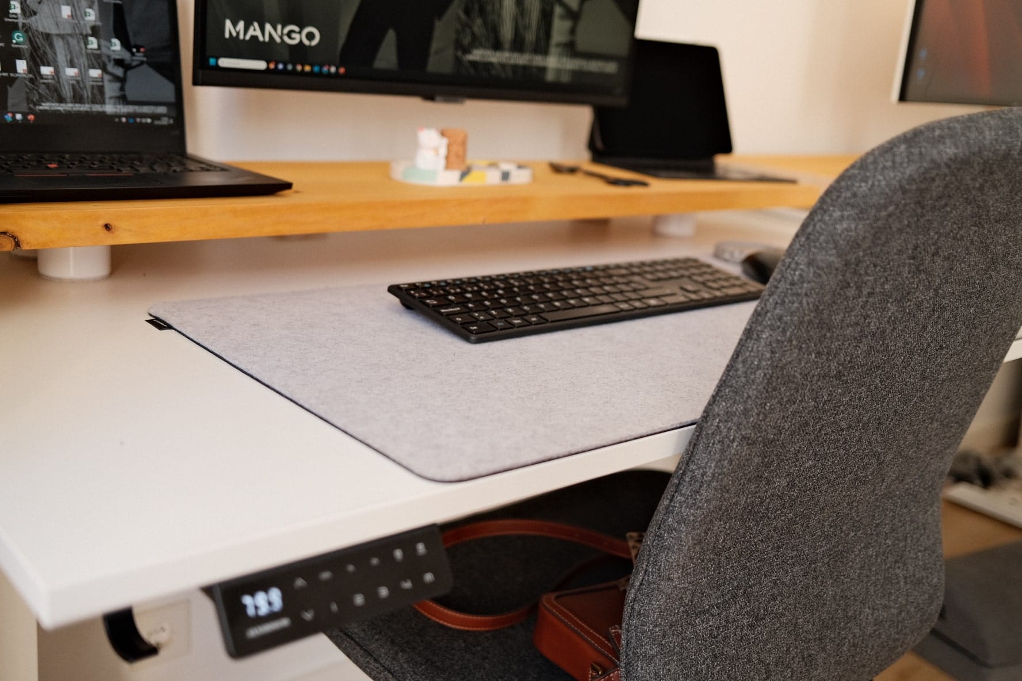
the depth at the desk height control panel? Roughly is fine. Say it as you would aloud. Ninety-four centimetres.
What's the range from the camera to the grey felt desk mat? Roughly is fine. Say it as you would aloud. One hundred fourteen centimetres.
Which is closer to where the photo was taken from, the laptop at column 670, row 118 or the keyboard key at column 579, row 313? The keyboard key.
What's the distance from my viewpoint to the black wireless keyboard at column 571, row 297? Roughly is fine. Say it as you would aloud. One hundred thirty-four centimetres.
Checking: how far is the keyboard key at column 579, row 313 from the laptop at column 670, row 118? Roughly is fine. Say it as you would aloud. Sixty-five centimetres.
